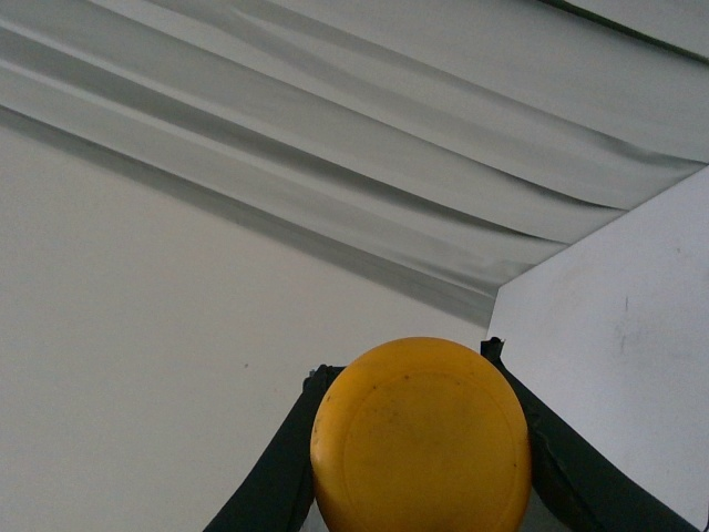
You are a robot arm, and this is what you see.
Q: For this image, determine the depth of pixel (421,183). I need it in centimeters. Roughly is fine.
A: That's 62 centimeters.
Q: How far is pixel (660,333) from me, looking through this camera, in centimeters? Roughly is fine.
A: The depth is 45 centimeters.
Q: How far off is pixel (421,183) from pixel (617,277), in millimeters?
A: Approximately 280 millimeters.
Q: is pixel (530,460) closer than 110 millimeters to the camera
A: yep
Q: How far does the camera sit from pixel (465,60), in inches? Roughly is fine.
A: Looks like 16 inches.
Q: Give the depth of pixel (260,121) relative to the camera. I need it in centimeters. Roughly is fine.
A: Close to 59 centimeters.
